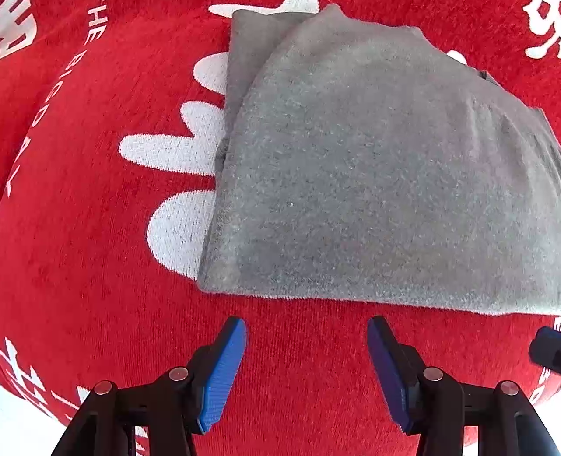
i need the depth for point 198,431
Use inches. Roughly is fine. 2 inches
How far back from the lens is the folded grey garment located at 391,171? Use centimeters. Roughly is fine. 16 centimeters
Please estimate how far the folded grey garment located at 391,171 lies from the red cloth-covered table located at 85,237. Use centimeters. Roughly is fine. 22 centimeters
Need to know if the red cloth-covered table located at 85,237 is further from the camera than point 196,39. nope
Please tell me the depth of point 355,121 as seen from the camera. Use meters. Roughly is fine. 0.16 meters
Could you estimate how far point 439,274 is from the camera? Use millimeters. 153 millimeters
